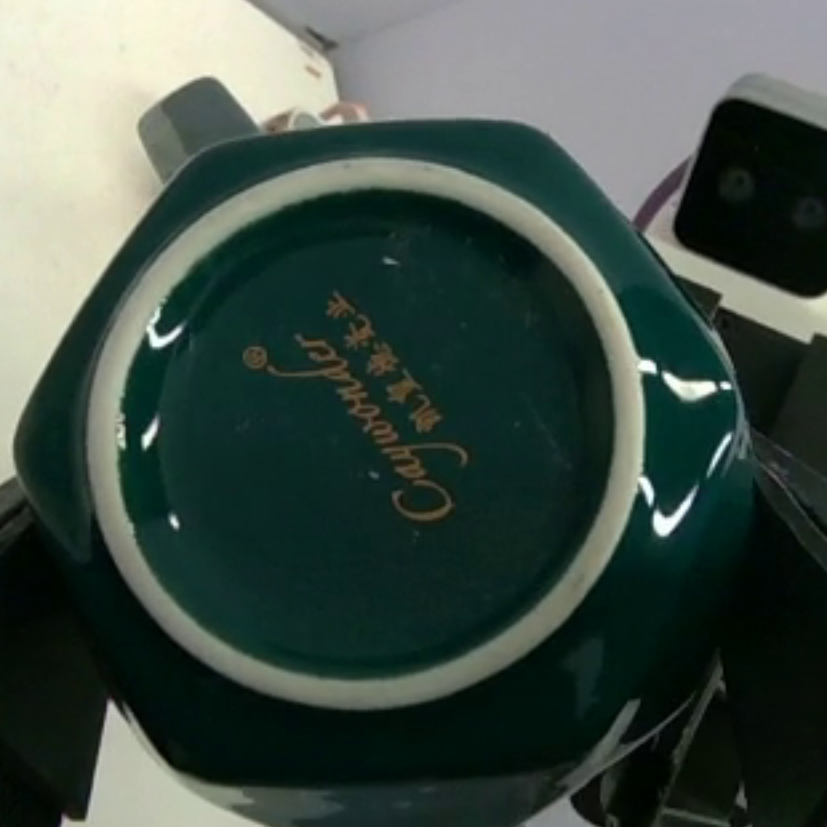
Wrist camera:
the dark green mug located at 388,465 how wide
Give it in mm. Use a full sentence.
Measured across, the dark green mug located at 388,465 comes to 66 millimeters.
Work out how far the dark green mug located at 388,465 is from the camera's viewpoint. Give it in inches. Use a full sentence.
From the viewpoint of this photo, the dark green mug located at 388,465 is 3.8 inches away.
